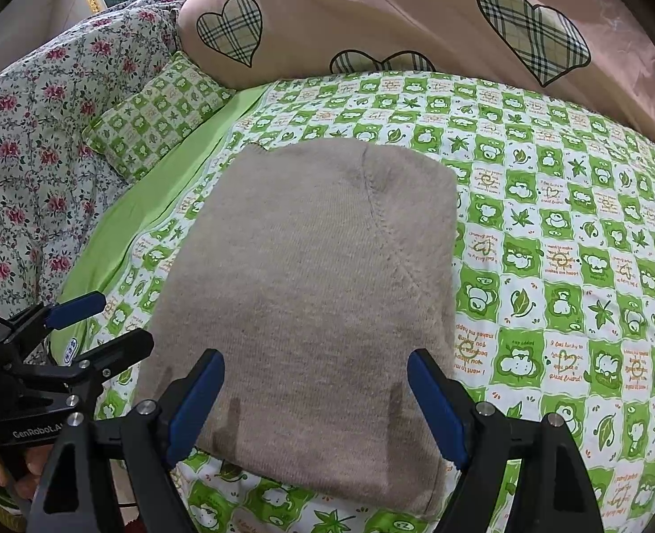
Say the depth of the spot at (305,345).
Answer:
153 millimeters
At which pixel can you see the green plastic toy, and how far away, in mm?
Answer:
not visible
Find a folded sweater and give the pixel.
Answer:
(318,274)
